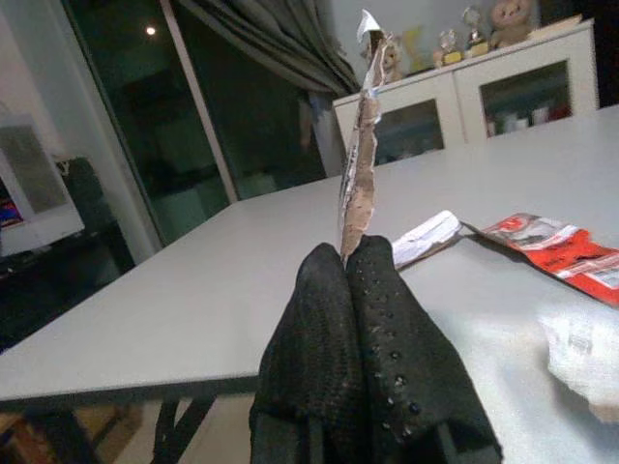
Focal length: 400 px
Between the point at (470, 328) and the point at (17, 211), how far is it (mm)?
Just about 1457 mm.
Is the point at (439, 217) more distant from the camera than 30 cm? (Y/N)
Y
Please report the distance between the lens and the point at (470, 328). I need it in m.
About 0.223 m.
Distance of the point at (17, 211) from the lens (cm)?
124.2 cm, roughly.
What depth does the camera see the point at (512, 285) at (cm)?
The depth is 25.2 cm.
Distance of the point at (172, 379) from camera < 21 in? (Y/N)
Y
